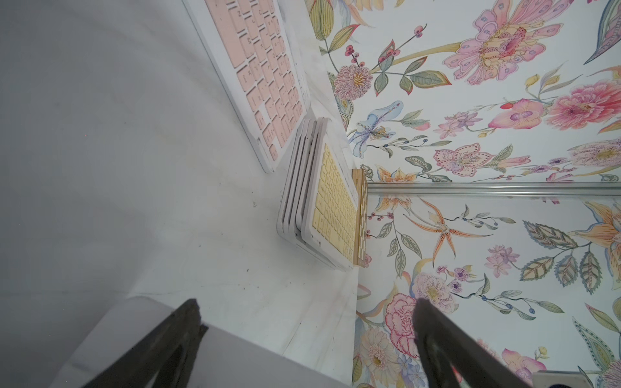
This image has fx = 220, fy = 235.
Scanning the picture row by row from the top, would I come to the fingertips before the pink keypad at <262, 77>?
no

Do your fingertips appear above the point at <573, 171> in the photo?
no

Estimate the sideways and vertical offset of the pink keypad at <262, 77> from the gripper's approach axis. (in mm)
left: 42 mm; up: 84 mm

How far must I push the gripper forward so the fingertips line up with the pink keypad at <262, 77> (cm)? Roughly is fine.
about 16 cm

